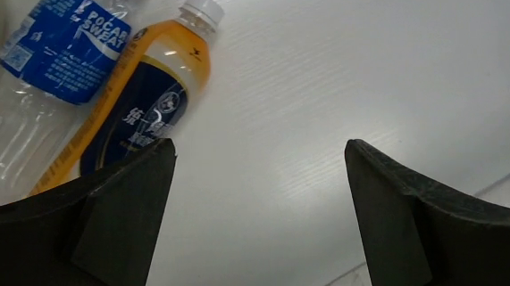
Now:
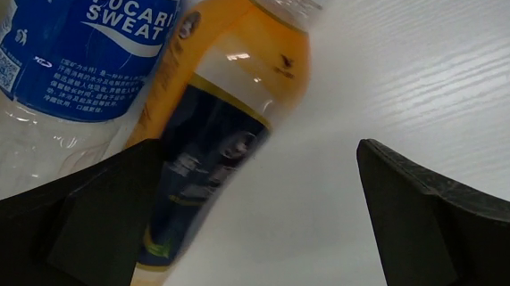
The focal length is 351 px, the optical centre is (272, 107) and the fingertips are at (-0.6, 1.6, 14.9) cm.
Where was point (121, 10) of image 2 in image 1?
[101, 26]
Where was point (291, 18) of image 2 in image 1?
[199, 34]
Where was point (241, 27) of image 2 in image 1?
[172, 32]
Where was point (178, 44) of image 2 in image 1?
[133, 44]
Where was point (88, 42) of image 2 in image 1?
[80, 41]
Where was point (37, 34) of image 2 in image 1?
[49, 34]
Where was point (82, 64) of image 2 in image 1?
[74, 55]
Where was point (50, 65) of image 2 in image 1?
[53, 54]
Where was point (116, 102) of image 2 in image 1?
[87, 86]
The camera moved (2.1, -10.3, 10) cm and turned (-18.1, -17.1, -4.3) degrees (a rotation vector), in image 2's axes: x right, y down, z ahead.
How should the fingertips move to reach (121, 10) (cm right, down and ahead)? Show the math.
Match in image 1: (101, 26)
Lens distortion: small
With the camera's turn undone = (101, 26) rotated by (18.1, 17.1, 4.3) degrees = (215, -100)
Shift in y = -100 - 10 = -110 px
Pixels from centre = -100 - 107 = -207 px
Depth = (focal length × move down - pixels from centre × move ahead) / shift = (351 × (-10.3) - (-207) × 10) / (-110) = (-3615.3 - (-2070)) / (-110) = -1545.3 / (-110) = 14.0 cm
Right of the camera = (x - centre x) × depth / focal length = (121 - 272) × 14.0 / 351 = -6.0 cm
Down from the camera = (y - centre y) × depth / focal length = (10 - 107) × 14.0 / 351 = -3.9 cm
Offset = (right, down, depth) - fingertips = (-6.0, -3.9, 14.0) - (-0.6, 1.6, 14.9) = (-5.4, -5.5, -0.9) cm
Between the fingers? no
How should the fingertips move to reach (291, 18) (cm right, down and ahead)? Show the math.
Match in image 1: (199, 34)
Lens distortion: small
With the camera's turn undone = (199, 34) rotated by (18.1, 17.1, 4.3) degrees = (314, -95)
Shift in y = -95 - 18 = -113 px
Pixels from centre = -95 - 107 = -202 px
Depth = (focal length × move down - pixels from centre × move ahead) / shift = (351 × (-10.3) - (-202) × 10) / (-113) = (-3615.3 - (-2020)) / (-113) = -1595.3 / (-113) = 14.1 cm
Right of the camera = (x - centre x) × depth / focal length = (291 - 272) × 14.1 / 351 = 0.8 cm
Down from the camera = (y - centre y) × depth / focal length = (18 - 107) × 14.1 / 351 = -3.6 cm
Offset = (right, down, depth) - fingertips = (0.8, -3.6, 14.1) - (-0.6, 1.6, 14.9) = (1.4, -5.2, -0.8) cm
Between the fingers? no
